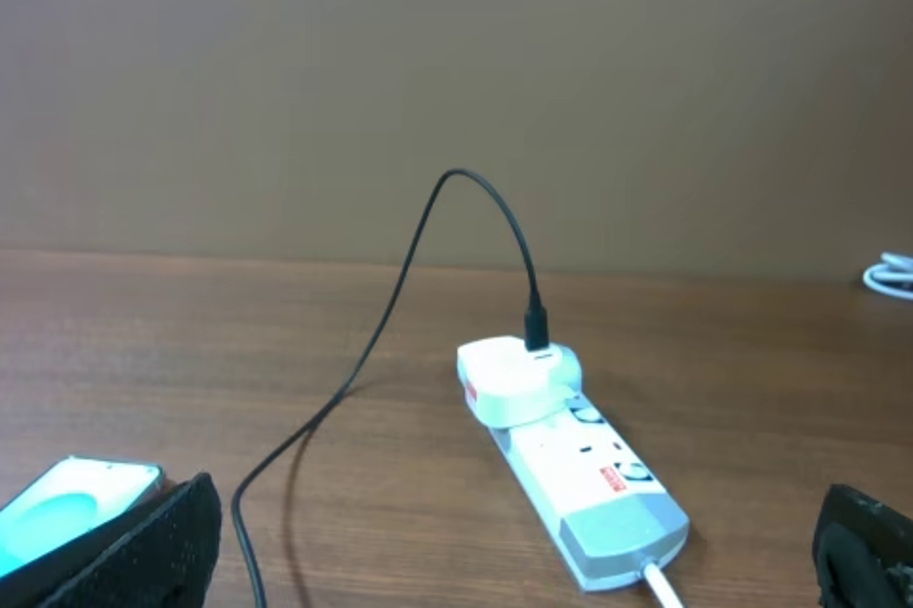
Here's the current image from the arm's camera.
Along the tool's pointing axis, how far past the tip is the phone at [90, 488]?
Close to 18.9 centimetres.
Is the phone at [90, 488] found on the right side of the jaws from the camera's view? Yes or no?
no
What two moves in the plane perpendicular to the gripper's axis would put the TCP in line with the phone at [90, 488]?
Go 23.9 centimetres left and 17.2 centimetres down.
